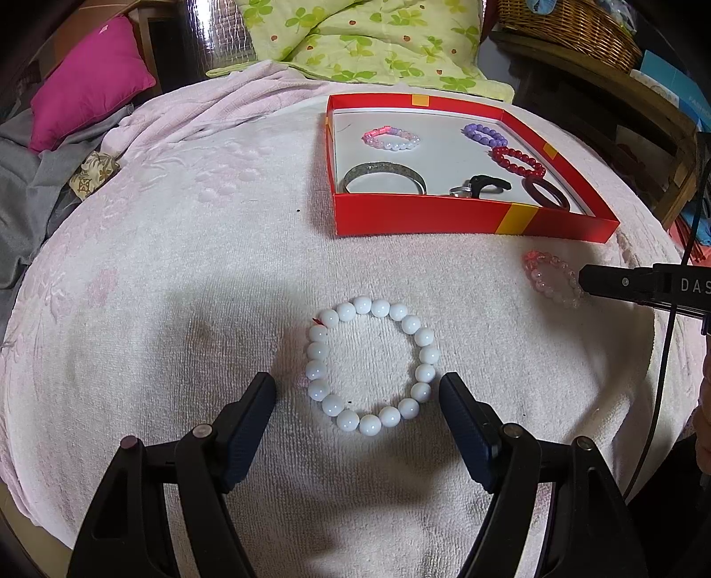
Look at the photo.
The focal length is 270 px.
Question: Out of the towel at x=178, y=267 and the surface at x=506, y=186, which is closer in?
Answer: That's the towel at x=178, y=267.

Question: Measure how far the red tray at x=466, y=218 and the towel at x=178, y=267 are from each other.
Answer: ~19.6cm

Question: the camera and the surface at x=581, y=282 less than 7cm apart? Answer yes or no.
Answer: No.

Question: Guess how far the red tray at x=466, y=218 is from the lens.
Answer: Depth: 15.9cm.

